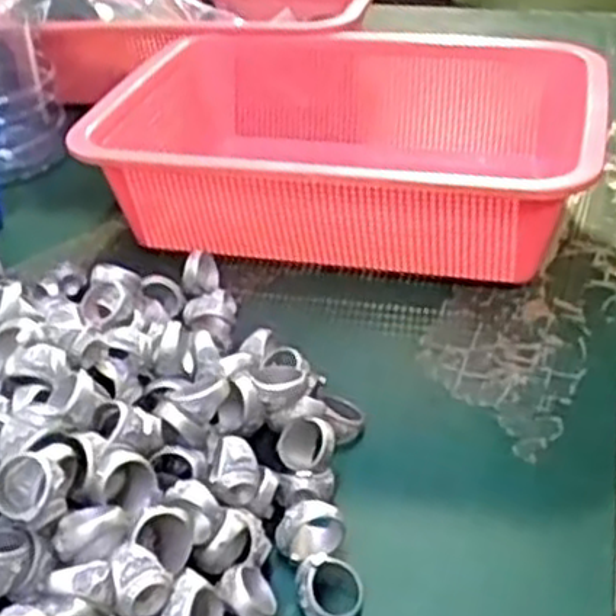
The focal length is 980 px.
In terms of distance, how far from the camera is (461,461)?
0.449 metres

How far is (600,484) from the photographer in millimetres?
437

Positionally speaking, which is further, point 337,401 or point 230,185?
point 230,185

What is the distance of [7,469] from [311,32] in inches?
16.95

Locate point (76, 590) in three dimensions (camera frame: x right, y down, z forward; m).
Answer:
(-0.077, 0.094, 0.331)

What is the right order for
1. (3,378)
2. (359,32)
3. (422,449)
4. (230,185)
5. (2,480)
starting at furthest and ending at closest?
1. (359,32)
2. (230,185)
3. (422,449)
4. (3,378)
5. (2,480)

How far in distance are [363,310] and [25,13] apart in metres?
0.354

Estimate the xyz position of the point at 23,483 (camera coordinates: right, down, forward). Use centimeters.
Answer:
(-10.1, 6.2, 35.1)

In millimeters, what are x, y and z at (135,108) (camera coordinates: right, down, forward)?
(-108, -125, 611)

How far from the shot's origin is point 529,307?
1.783ft

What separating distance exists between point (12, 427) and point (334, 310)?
235 millimetres

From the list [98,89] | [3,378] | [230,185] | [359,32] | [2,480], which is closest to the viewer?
[2,480]

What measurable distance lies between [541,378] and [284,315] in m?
0.143

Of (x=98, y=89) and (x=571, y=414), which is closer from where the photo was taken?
(x=571, y=414)

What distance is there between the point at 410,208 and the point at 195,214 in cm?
12.9

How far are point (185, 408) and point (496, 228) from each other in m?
0.202

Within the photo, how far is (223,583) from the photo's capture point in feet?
1.220

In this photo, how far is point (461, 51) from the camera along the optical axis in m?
0.669

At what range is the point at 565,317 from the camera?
1.755 ft

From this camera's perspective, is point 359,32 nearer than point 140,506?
No

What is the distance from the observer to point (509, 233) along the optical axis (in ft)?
1.693

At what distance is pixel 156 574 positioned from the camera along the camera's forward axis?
0.339m

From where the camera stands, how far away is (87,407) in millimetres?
380
